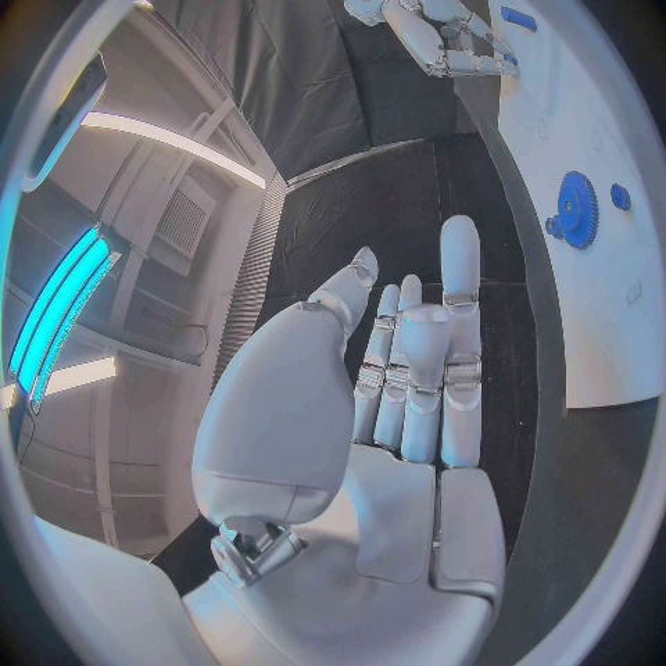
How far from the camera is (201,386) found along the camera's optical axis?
1.477m

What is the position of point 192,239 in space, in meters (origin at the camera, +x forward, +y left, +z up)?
(1.276, 1.249, 0.661)

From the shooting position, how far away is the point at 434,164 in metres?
0.712

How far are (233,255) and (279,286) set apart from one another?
860 mm

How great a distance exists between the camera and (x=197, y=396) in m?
1.459

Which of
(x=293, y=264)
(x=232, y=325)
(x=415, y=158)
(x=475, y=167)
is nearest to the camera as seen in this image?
(x=475, y=167)

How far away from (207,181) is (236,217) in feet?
1.485

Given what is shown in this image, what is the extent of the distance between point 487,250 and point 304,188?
3.902 feet

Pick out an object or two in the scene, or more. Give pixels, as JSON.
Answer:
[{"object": "blue gear", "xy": [576, 208]}]

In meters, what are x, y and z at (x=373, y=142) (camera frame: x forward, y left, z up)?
(0.879, -0.218, 0.904)

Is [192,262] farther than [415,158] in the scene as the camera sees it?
Yes

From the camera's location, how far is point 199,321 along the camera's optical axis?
4.841 ft

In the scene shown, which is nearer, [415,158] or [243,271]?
[415,158]

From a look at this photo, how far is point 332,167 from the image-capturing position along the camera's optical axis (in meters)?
1.076

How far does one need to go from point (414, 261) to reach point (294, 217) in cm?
86.4

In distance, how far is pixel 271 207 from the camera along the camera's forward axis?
1398mm

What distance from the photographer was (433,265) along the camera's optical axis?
2.212ft

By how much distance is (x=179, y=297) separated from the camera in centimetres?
129.0
